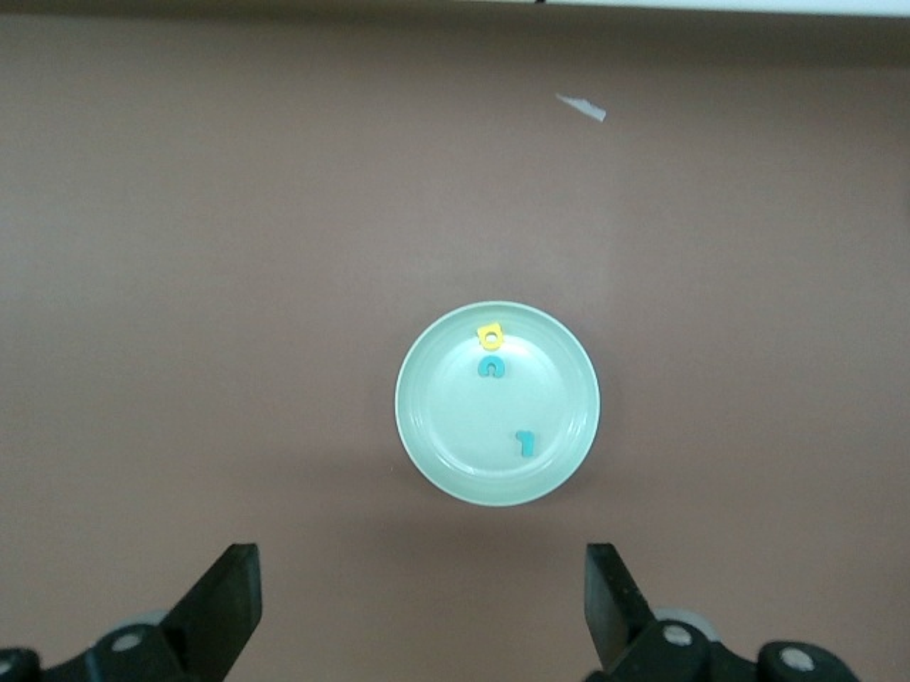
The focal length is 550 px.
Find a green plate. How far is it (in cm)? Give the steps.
Position in the image: (498, 422)
Edge pixels: (395, 403), (599, 403)
Size in the image = 599 - 395 = 204 px
True size: about 19.6 cm
Distance = focal length * true size / size in the image = 550 * 19.6 / 204 = 52.8 cm
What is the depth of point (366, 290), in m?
0.565
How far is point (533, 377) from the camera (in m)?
0.551
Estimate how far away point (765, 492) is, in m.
0.545
